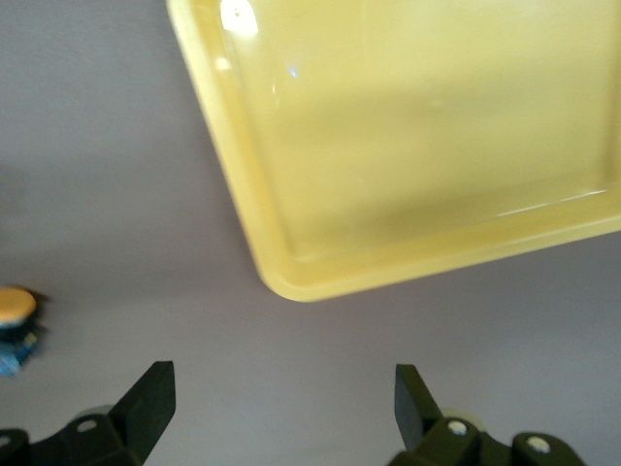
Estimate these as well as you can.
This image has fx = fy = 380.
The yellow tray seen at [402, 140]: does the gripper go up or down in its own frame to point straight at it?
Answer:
up
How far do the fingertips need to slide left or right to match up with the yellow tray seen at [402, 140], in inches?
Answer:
right: 3.3
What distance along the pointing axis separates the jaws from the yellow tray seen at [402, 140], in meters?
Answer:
0.150
